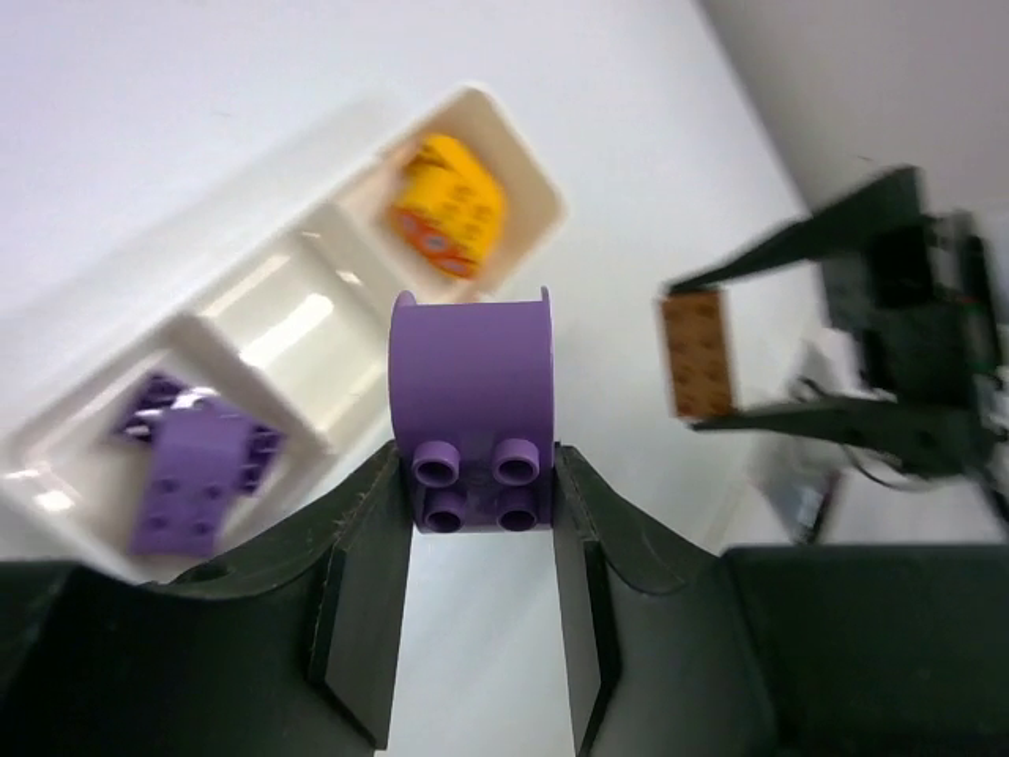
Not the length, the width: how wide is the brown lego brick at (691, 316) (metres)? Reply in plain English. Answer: Around 0.03 meters across.
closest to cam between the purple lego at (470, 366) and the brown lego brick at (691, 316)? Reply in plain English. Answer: Should be the purple lego.
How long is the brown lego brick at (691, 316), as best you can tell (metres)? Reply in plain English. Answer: I'd guess 0.06 meters.
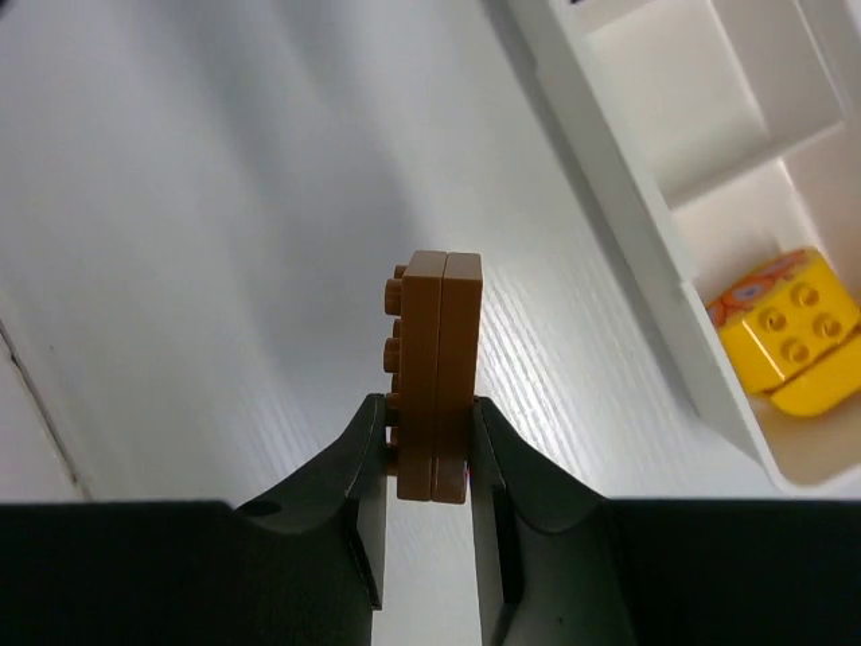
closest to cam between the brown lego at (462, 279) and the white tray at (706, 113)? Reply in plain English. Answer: Should be the brown lego.
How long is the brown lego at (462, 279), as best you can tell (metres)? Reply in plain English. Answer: I'd guess 0.07 meters.
